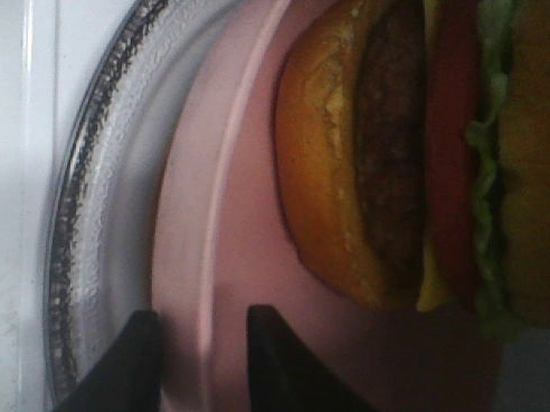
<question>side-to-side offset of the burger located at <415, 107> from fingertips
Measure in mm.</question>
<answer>right by 60 mm</answer>
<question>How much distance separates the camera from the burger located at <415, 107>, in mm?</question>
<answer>around 152 mm</answer>
